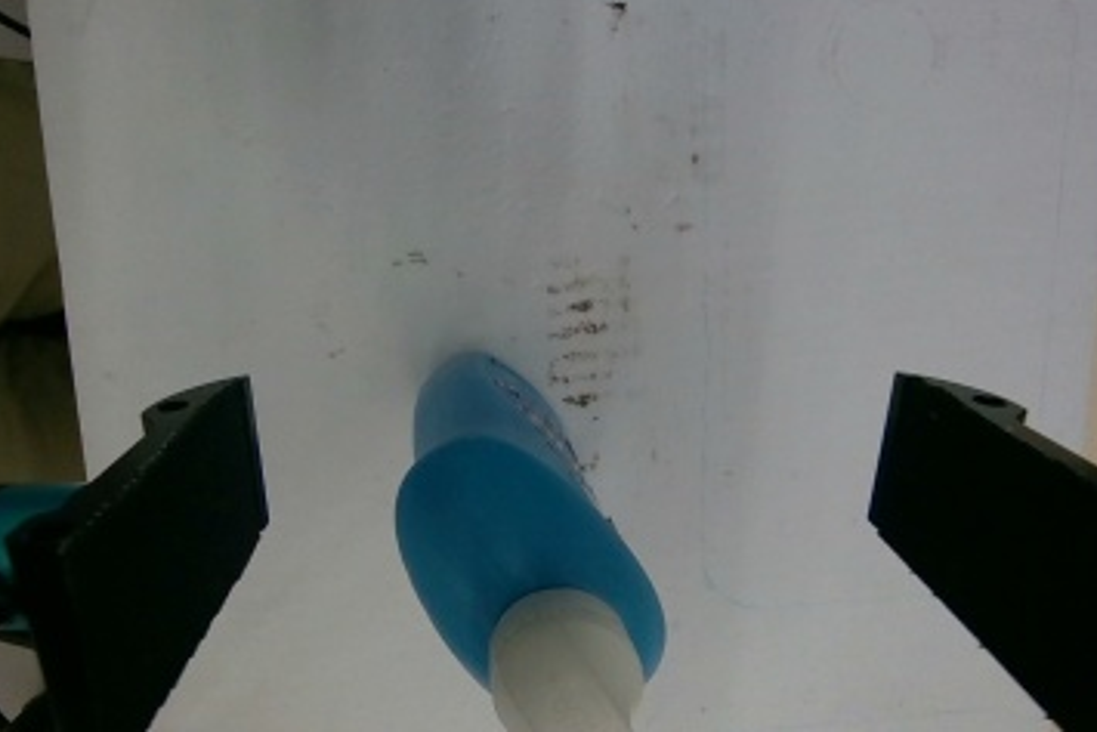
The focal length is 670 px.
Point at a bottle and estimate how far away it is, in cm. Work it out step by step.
Position in the image: (533, 585)
Opposite edges: (428, 607), (597, 511)
Apparent size = √((597 − 428)² + (607 − 511)²) = 194 px
Actual size ≈ 4.8 cm
Distance = focal length × actual size / apparent size = 670 × 4.8 / 194 = 16.6 cm
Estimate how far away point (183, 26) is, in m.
0.290
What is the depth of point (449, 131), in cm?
30.3
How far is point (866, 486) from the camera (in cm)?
34.3
